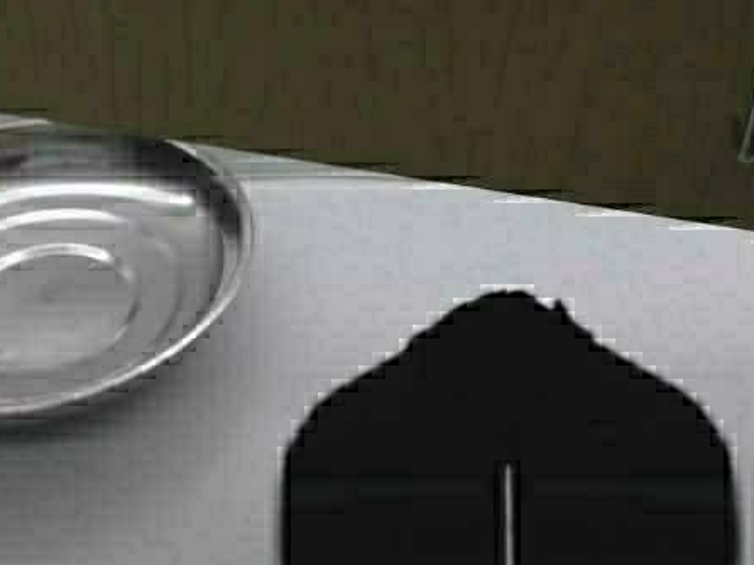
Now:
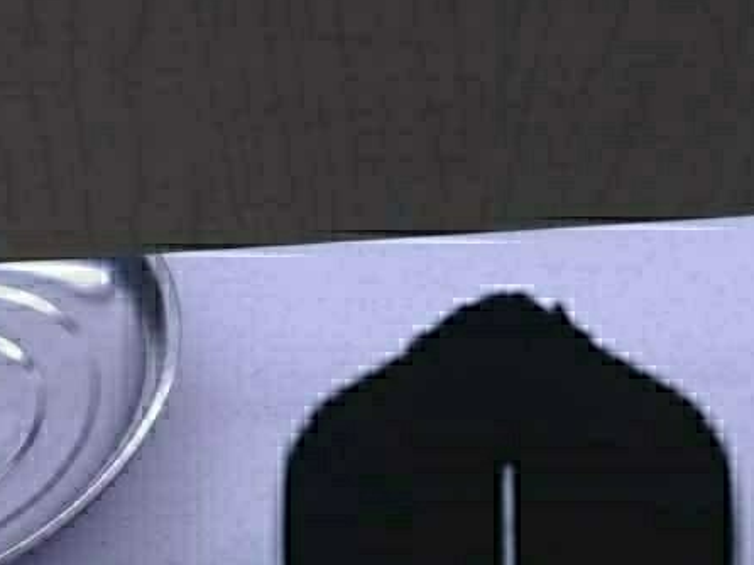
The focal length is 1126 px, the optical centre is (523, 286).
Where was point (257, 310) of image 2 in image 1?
[314, 244]
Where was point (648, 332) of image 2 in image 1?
[640, 280]
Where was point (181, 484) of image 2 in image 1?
[243, 367]
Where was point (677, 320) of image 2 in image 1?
[665, 273]
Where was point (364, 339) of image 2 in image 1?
[401, 270]
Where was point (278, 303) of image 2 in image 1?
[331, 240]
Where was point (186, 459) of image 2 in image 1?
[248, 349]
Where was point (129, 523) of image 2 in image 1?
[199, 392]
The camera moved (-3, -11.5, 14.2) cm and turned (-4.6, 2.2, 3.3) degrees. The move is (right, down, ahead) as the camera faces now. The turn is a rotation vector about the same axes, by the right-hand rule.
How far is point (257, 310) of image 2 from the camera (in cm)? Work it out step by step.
Match in image 1: (314, 244)
Lens distortion: small
Corrected for the turn = (314, 244) rotated by (4.6, -2.2, -3.3) degrees = (263, 166)
Parallax in y = 166 − 310 = -144 px
Pixels from centre = 166 − 286 = -120 px
Depth = (focal length × move down − pixels from centre × move ahead) ÷ parallax = (1126 × (-11.5) − (-120) × 14.2) ÷ (-144) = (-12949 − (-1704)) ÷ (-144) = -11245 ÷ (-144) = 78.1 cm
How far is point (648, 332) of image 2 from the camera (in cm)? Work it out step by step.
Match in image 1: (640, 280)
Lens distortion: small
Corrected for the turn = (640, 280) rotated by (4.6, -2.2, -3.3) degrees = (594, 184)
Parallax in y = 184 − 332 = -148 px
Pixels from centre = 184 − 286 = -102 px
Depth = (focal length × move down − pixels from centre × move ahead) ÷ parallax = (1126 × (-11.5) − (-102) × 14.2) ÷ (-148) = (-12949 − (-1448.4)) ÷ (-148) = -11500.6 ÷ (-148) = 77.7 cm
